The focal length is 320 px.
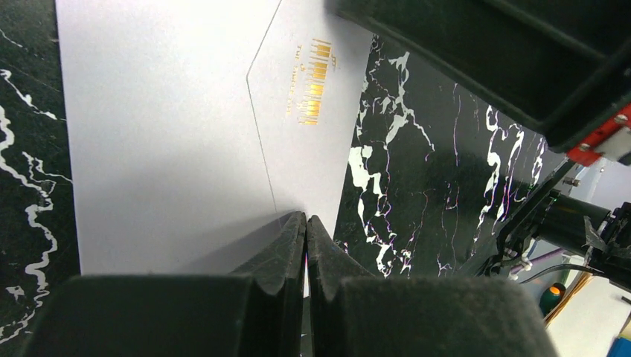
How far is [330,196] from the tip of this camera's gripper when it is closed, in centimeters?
1.9

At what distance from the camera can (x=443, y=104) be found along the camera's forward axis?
19.6 cm

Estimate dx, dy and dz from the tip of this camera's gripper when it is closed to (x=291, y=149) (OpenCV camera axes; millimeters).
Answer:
(-5, -31, -15)

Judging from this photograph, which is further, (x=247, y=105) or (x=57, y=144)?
(x=247, y=105)

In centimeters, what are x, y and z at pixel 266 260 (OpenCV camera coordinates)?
(-1.2, 2.2, 9.0)

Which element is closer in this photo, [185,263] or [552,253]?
[185,263]

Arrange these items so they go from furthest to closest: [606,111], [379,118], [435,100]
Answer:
1. [435,100]
2. [379,118]
3. [606,111]

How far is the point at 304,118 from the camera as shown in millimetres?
133

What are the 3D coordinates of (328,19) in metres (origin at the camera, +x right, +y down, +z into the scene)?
(0.007, -0.062, 0.123)

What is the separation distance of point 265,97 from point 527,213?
14.85 inches

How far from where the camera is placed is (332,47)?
129 millimetres

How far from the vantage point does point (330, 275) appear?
80 mm

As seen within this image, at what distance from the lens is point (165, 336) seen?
0.030m

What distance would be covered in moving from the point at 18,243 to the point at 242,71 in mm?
83

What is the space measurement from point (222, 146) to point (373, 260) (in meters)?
0.135

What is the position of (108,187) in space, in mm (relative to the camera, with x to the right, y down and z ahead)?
(-61, 2, 97)

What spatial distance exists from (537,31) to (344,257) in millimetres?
87

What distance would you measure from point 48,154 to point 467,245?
31.7cm

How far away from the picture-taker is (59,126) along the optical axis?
85 millimetres

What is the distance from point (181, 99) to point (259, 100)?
0.091 ft

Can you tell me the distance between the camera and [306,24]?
11.8 centimetres

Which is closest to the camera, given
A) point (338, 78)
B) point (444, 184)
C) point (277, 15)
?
point (277, 15)

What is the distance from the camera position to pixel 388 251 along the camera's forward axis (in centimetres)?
21.6

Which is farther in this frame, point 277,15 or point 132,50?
point 277,15

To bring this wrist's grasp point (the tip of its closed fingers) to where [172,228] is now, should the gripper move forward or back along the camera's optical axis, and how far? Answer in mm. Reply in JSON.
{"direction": "back", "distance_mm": 35}

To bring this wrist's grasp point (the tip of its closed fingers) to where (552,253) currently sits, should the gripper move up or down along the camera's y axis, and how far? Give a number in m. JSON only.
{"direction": "down", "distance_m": 0.092}

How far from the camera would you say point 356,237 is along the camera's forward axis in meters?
0.187
